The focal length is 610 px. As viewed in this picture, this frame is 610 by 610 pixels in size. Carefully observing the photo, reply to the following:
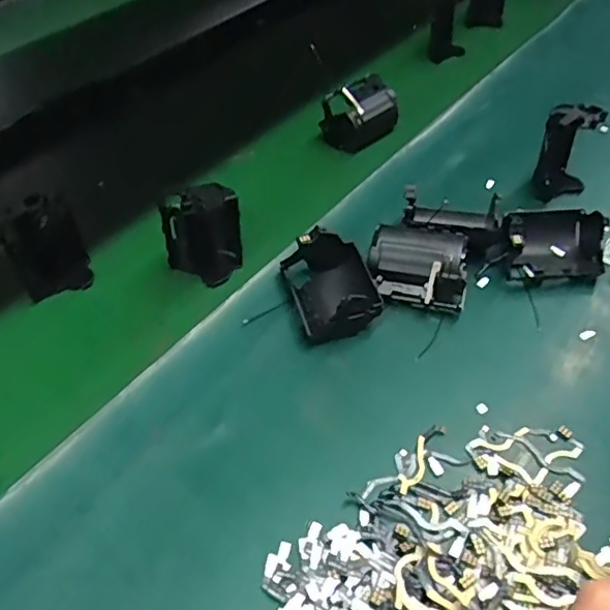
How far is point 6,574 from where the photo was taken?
1.003 feet

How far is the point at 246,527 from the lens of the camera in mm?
329

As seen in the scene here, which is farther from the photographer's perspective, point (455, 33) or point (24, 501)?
point (455, 33)

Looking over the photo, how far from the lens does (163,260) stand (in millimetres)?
476

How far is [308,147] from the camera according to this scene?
22.92 inches

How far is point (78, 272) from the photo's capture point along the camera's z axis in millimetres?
455

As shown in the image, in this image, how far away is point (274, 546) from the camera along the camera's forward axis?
12.63 inches

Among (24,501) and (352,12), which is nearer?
(24,501)

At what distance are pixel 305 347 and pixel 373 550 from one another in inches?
5.58

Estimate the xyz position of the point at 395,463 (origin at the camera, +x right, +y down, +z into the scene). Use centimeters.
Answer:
(5.2, 9.1, 35.3)

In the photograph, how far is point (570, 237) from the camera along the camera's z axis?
46.5 centimetres

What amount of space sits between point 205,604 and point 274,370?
147 mm

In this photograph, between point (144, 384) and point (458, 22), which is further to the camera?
point (458, 22)

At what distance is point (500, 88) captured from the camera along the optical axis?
0.626 meters

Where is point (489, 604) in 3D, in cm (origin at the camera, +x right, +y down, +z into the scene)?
(8.8, 14.3, 29.3)

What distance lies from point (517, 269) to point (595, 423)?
0.129 m

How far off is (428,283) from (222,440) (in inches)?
6.80

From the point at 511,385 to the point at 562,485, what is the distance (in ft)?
0.237

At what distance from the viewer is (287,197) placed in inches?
22.38

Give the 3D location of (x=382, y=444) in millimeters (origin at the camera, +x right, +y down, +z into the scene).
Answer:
(46, 83, 365)

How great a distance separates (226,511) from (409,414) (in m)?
0.123

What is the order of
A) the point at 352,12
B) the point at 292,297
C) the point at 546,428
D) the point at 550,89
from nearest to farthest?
the point at 546,428 → the point at 292,297 → the point at 550,89 → the point at 352,12

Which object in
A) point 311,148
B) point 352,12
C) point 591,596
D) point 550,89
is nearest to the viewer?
point 591,596
